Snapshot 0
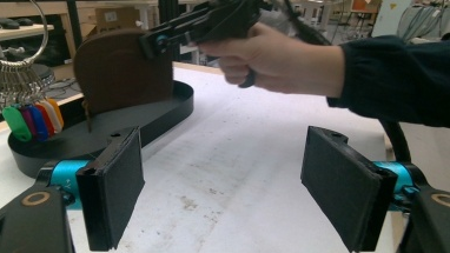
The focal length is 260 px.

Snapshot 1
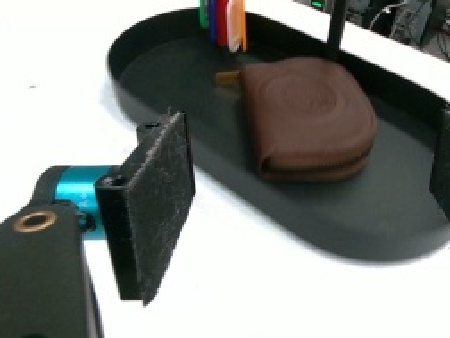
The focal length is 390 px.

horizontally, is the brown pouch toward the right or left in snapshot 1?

Right.

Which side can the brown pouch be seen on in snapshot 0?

Left.

